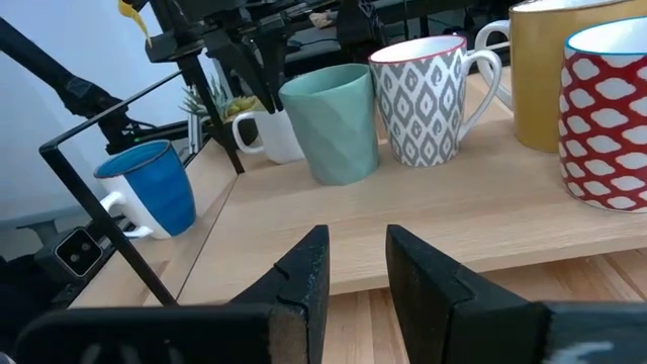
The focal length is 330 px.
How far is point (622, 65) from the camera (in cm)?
16.6
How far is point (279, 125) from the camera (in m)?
0.461
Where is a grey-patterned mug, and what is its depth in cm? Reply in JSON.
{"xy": [430, 101], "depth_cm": 27.9}
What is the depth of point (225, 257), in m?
0.278
